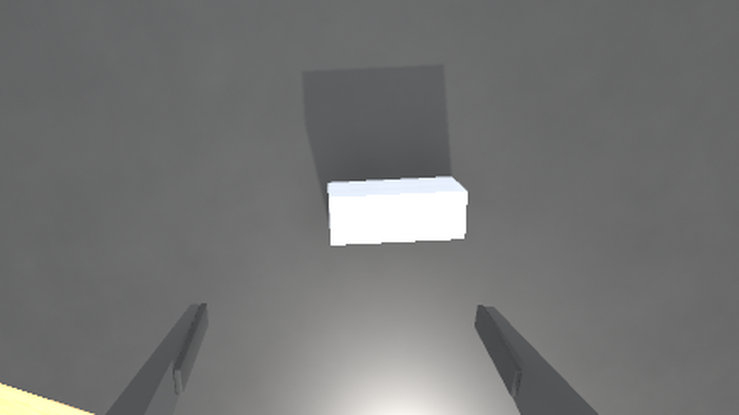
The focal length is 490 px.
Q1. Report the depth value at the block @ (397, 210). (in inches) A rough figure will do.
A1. Measured from the camera, the block @ (397, 210) is 12 inches away.

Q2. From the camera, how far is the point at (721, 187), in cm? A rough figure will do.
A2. The point at (721, 187) sits 35 centimeters from the camera.

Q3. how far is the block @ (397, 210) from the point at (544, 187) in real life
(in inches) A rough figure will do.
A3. The distance from the point at (544, 187) to the block @ (397, 210) is 4 inches.

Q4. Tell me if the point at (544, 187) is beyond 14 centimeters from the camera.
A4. Yes.

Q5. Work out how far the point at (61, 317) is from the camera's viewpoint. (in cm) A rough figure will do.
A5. From the viewpoint of this photo, the point at (61, 317) is 33 centimeters away.

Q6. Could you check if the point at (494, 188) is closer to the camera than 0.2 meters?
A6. No.

